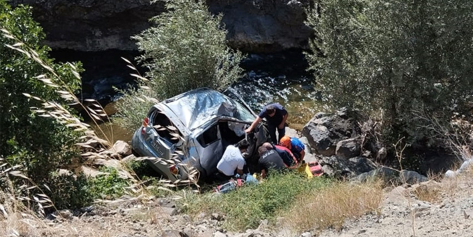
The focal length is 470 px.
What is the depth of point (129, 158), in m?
11.430
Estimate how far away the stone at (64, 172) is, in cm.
911.7
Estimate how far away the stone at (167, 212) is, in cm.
703.9
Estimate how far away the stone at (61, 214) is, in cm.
738.7
